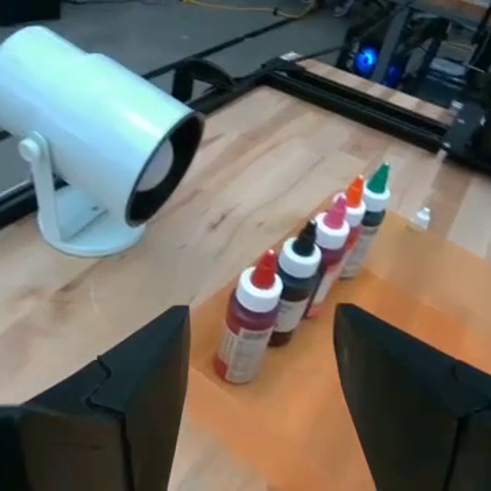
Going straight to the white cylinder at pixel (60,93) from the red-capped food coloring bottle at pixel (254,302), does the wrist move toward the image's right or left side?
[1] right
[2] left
2
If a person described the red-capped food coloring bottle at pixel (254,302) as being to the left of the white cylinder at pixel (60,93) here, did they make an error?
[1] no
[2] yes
2
